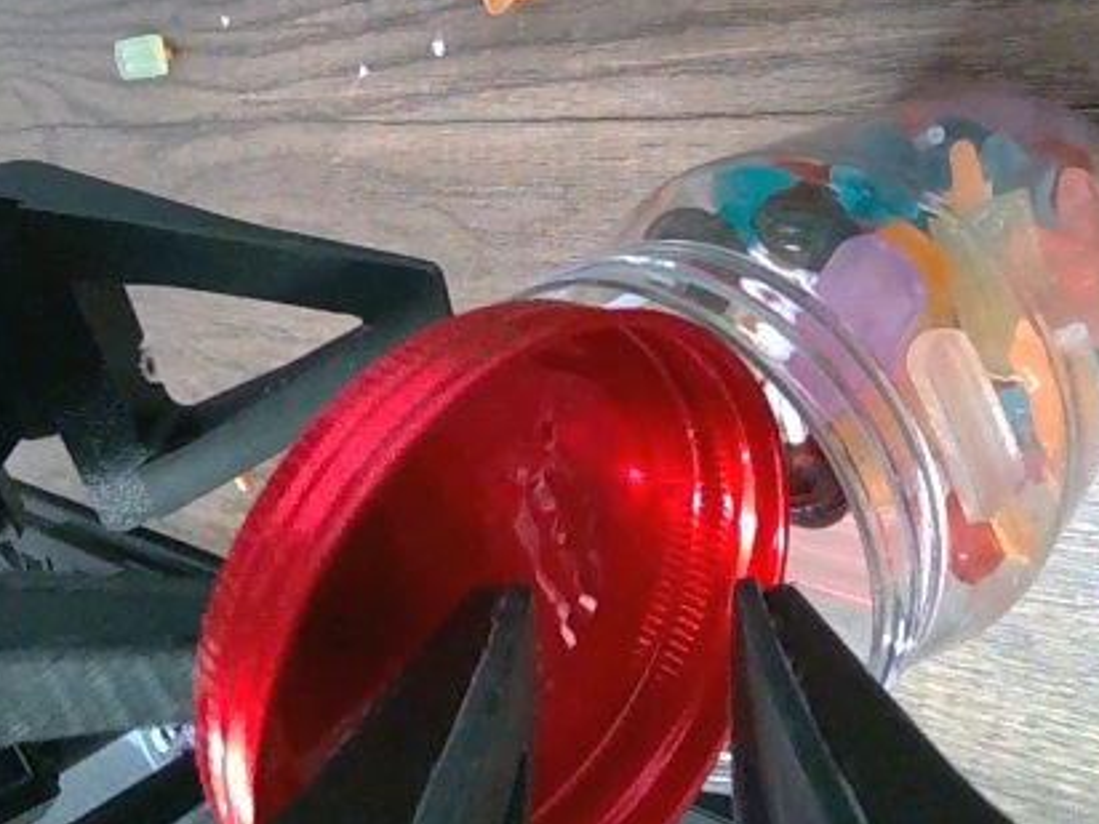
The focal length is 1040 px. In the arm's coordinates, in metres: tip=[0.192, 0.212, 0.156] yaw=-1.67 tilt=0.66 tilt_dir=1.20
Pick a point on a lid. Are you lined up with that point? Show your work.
Lid: pixel (574, 452)
Where the gripper would land, going straight down: (761, 541)
Offset right in the picture ≈ -0.014 m
Offset up in the picture ≈ 0.012 m
Picture right, in the arm's axes = (cos(yaw), sin(yaw)) = (cos(-1.67), sin(-1.67)) = (-0.099, -0.995)
Picture up, in the arm's axes = (-sin(yaw), cos(yaw)) = (0.995, -0.099)
Move = offset right · picture right + offset up · picture up = -0.014 · (-0.099, -0.995) + 0.012 · (0.995, -0.099) = (0.013, 0.013) m
Target = tip + move = (0.192, 0.212) + (0.013, 0.013) = (0.205, 0.225) m
Distance to move = √(0.013² + 0.013²) = 0.018 m
Lined up (within 0.02 m)? 0.018 < 0.02, so yes
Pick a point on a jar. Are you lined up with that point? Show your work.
Jar: pixel (942, 278)
Where the gripper would land, going straight down: (761, 541)
Offset right in the picture ≈ 0.002 m
Offset up in the picture ≈ 0.020 m
Picture right, in the arm's axes = (cos(yaw), sin(yaw)) = (cos(-1.67), sin(-1.67)) = (-0.099, -0.995)
Picture up, in the arm's axes = (-sin(yaw), cos(yaw)) = (0.995, -0.099)
Move = offset right · picture right + offset up · picture up = 0.002 · (-0.099, -0.995) + 0.020 · (0.995, -0.099) = (0.020, -0.004) m
Target = tip + move = (0.192, 0.212) + (0.020, -0.004) = (0.212, 0.208) m
Distance to move = √(0.020² + (-0.004)²) = 0.02040 m
Lined up (within 0.02 m)? 0.02040 ≥ 0.02, so no
